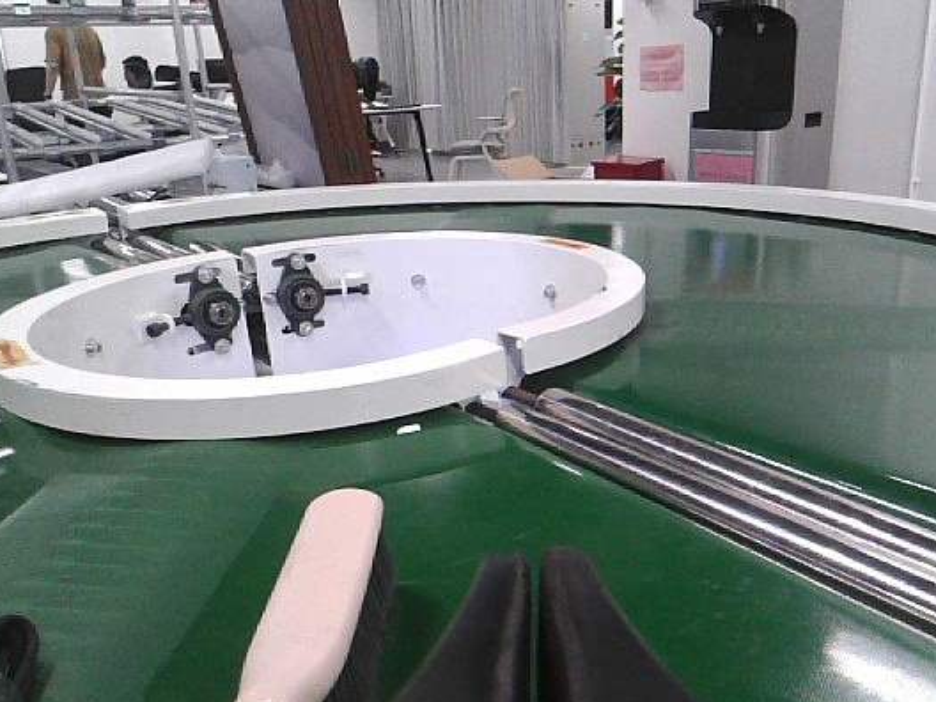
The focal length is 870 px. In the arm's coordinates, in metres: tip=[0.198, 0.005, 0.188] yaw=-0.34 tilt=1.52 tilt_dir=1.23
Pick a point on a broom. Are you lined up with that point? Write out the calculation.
Broom: pixel (305, 640)
Where the gripper would land, going straight down: below the picture
Offset right in the picture ≈ -0.068 m
Offset up in the picture ≈ 0.116 m
Picture right, in the arm's axes = (cos(yaw), sin(yaw)) = (cos(-0.34), sin(-0.34)) = (0.943, -0.333)
Picture up, in the arm's axes = (-sin(yaw), cos(yaw)) = (0.333, 0.943)
Move = offset right × picture right + offset up × picture up = -0.068 × (0.943, -0.333) + 0.116 × (0.333, 0.943) = (-0.025, 0.132) m
Goal = tip + move = (0.198, 0.005) + (-0.025, 0.132) = (0.173, 0.137) m
Distance to move = √((-0.025)² + 0.132²) = 0.134 m
Lined up (within 0.02 m)? 0.134 ≥ 0.02, so no
